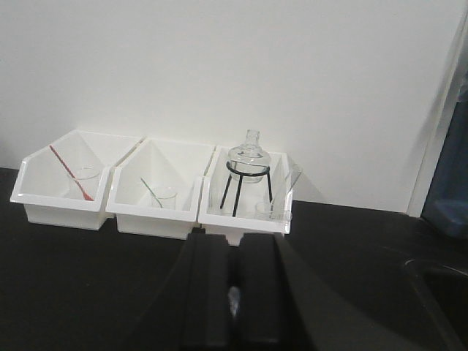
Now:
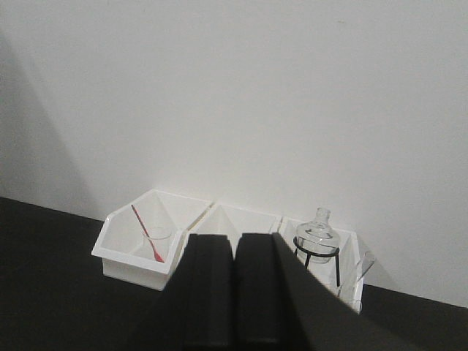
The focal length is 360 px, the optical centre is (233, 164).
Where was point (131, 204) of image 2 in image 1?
[49, 146]
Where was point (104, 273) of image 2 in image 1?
[29, 220]
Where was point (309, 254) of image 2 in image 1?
[242, 175]
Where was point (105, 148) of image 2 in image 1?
[11, 87]
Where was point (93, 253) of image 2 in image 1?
[11, 199]
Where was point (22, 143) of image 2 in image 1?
out of view
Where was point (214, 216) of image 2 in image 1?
[145, 151]
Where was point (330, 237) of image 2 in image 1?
[261, 156]
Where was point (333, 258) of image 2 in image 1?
[265, 176]
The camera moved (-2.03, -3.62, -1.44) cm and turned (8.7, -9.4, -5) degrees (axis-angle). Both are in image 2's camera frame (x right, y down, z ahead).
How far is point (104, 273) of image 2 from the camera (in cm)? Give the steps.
In image 1: (29, 220)
Lens distortion: small
Without the rotation = (29, 220) rotated by (-8.7, 9.4, 5) degrees = (90, 256)
Shift in y = 256 − 273 = -17 px
Pixels from centre = 256 − 164 = 92 px
Depth = (focal length × move down − pixels from centre × move ahead) / shift = (360 × (-3.62) − 92 × (-1.44)) / (-17) = (-1303.2 − (-132.48)) / (-17) = -1170.72 / (-17) = 68.9 cm
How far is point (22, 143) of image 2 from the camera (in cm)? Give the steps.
In image 1: out of view, so can't triangulate
Depth by eye ≈ 91.8 cm
